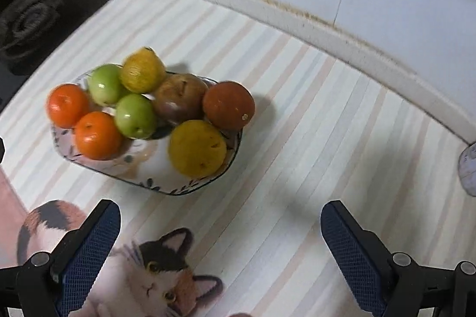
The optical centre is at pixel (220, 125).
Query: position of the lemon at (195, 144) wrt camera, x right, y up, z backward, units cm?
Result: -2.4, -1.5, -26.7
